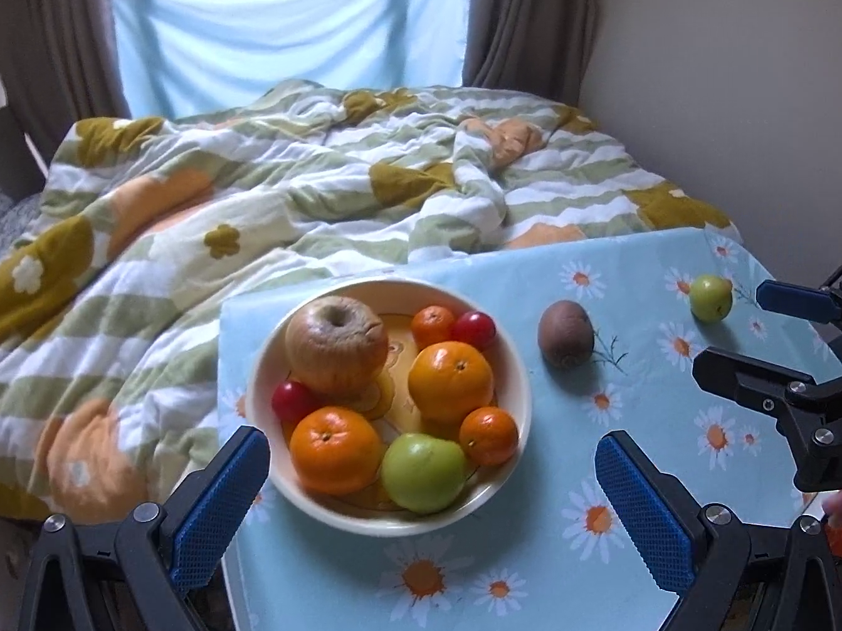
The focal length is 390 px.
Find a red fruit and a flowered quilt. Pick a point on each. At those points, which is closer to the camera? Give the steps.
Red fruit: pixel (473, 328), depth ≈ 27.7 cm
Flowered quilt: pixel (108, 399), depth ≈ 43.2 cm
Depths: 27.7 < 43.2
Closer: red fruit
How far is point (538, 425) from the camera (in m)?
0.28
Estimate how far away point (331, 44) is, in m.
1.08
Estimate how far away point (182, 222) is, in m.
0.58
